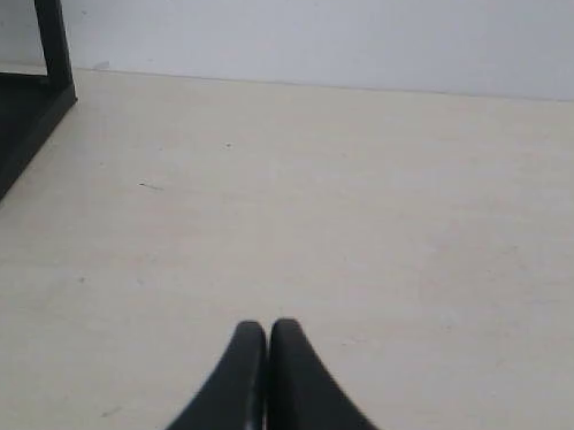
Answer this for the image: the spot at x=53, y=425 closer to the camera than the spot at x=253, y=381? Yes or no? No.
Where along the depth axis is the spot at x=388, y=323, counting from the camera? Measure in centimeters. 37.1 centimetres.
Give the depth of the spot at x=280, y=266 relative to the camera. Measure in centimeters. 41.0 centimetres.
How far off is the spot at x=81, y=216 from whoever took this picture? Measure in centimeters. 44.3 centimetres.
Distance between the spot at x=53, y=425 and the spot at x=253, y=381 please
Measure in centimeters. 25.0 centimetres.
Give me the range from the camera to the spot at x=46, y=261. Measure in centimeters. 39.8 centimetres.
